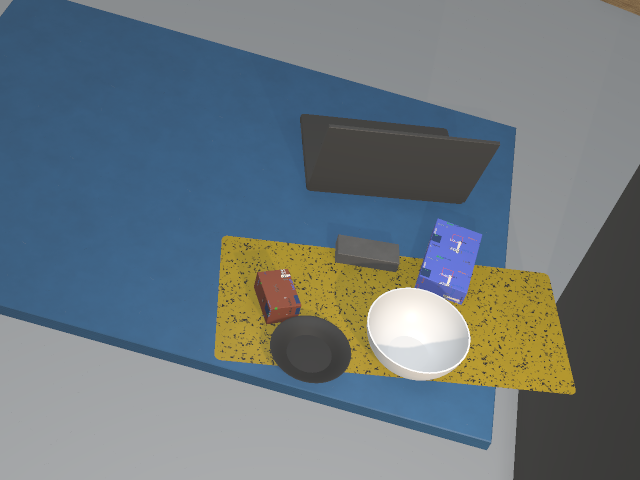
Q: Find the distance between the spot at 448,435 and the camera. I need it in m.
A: 1.71 m from the camera.
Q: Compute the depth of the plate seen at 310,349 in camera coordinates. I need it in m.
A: Maybe 1.75 m.
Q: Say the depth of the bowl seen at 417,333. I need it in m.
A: I'd estimate 1.82 m.
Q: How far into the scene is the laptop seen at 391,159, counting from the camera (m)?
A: Its depth is about 1.94 m.
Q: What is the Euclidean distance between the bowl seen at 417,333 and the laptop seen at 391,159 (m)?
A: My estimate is 0.36 m.
